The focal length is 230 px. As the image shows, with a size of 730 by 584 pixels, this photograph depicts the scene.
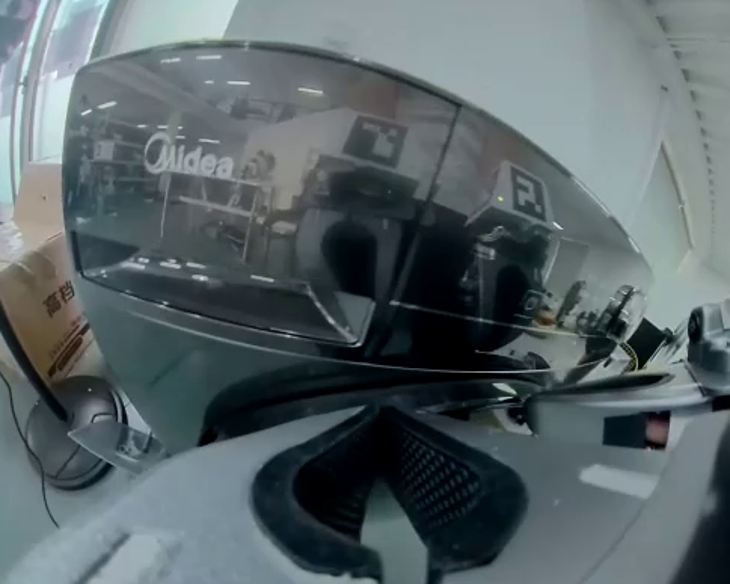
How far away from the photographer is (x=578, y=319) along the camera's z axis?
0.138 metres

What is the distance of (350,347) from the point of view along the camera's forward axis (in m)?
0.127

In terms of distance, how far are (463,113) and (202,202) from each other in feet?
0.372

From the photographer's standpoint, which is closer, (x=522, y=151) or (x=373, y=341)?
(x=522, y=151)

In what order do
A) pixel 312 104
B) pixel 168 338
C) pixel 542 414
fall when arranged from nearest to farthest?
pixel 312 104
pixel 542 414
pixel 168 338

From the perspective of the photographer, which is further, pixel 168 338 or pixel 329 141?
pixel 168 338

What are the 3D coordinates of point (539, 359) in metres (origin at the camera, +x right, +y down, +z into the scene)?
(0.140, 0.054, 0.151)

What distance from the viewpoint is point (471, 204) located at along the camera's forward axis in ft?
0.302

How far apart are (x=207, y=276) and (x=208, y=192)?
0.041 metres

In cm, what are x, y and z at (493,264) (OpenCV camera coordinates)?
(6.6, -1.4, 10.8)

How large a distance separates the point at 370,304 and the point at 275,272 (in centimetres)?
4.8

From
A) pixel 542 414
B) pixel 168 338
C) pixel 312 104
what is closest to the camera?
pixel 312 104

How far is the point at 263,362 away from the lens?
13.0cm

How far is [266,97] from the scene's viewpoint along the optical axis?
67mm

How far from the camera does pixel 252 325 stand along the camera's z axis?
11.6cm

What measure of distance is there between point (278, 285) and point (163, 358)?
11.1 cm

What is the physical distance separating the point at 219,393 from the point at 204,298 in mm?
88

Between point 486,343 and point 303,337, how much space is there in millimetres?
114

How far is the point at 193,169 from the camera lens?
2.98 inches

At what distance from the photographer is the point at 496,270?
0.110 meters

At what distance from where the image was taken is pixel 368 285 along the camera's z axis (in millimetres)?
109

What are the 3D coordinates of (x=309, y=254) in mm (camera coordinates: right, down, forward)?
(-24, -17, 99)
